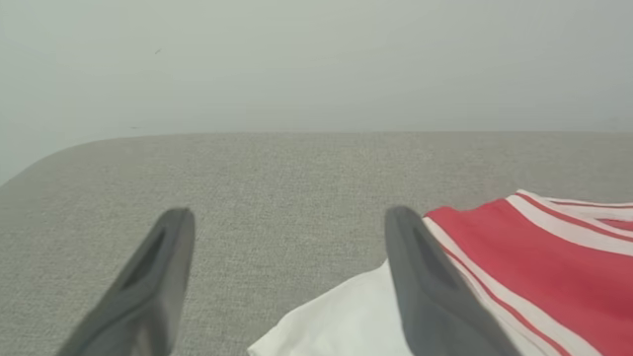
Question: 1200 millimetres: is point (179, 22) farther than that from the camera?
Answer: No

Question: Estimate how far from the lens point (627, 343) is. A rough figure will do.
Answer: About 195 millimetres

Question: Report the point-to-point distance between point (514, 193) and point (538, 119). A rough figure will do.
Answer: About 339 millimetres

Question: depth from camera for point (257, 265)
A rough figure will do.
Answer: About 294 millimetres

Question: Let me check the distance from point (455, 36) to point (627, 343). A rough figure will do.
Answer: About 450 millimetres

Question: Give the depth of point (538, 119) relative to the camera. A rough figure will do.
Answer: About 618 millimetres

